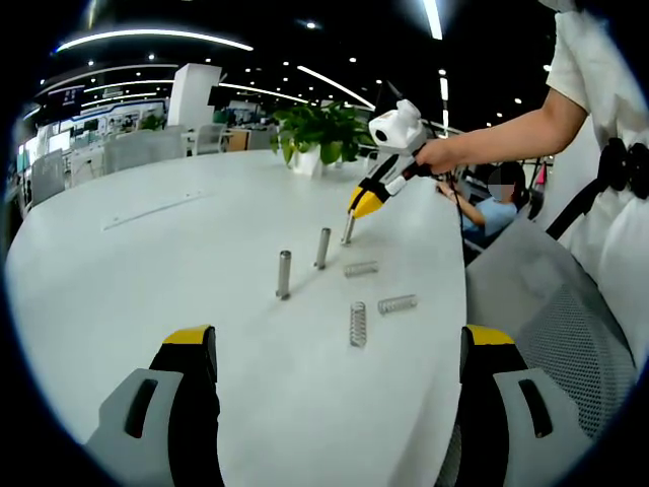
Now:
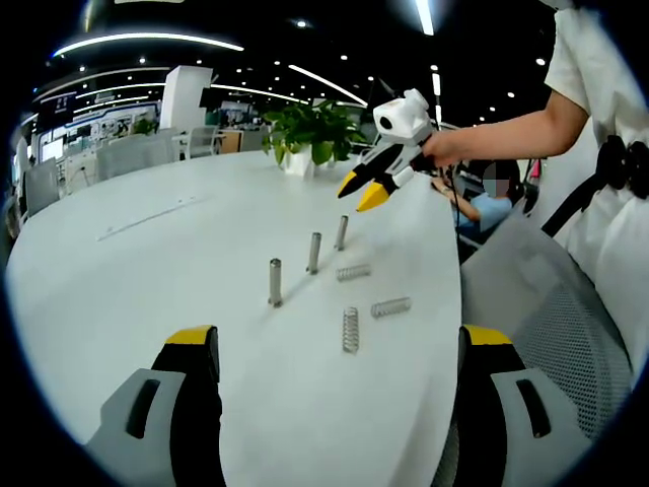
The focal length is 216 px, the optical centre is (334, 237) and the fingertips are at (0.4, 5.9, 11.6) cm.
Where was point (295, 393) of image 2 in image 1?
[300, 387]
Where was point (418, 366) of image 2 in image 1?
[423, 363]
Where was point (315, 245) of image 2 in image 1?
[324, 240]
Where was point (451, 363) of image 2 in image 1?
[454, 363]
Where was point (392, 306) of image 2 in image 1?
[399, 303]
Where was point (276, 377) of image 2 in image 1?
[281, 371]
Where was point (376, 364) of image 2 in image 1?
[382, 360]
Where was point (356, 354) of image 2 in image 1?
[363, 348]
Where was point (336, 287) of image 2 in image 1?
[343, 283]
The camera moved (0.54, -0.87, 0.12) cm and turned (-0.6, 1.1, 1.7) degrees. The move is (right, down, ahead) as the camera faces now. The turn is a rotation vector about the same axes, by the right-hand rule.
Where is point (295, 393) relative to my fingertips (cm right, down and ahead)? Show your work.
In image 1: (300, 387)
Lens distortion: too large to triangulate
Estimated depth ≈ 14.2 cm
Right of the camera ≈ -3.2 cm
Down from the camera ≈ 12.8 cm
From the fingertips = (right, down, depth) - fingertips = (-3.2, 12.8, 14.2) - (0.4, 5.9, 11.6) = (-3.6, 6.9, 2.6) cm
Would the fingertips close on that exact spot? no
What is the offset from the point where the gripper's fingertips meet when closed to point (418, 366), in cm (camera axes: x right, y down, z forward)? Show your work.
In image 1: (423, 363)
Lens distortion: too large to triangulate
Estimated depth ≈ 18.0 cm
Right of the camera ≈ 8.6 cm
Down from the camera ≈ 13.2 cm
From the fingertips = (right, down, depth) - fingertips = (8.6, 13.2, 18.0) - (0.4, 5.9, 11.6) = (8.2, 7.3, 6.4) cm
Would the fingertips close on that exact spot? no
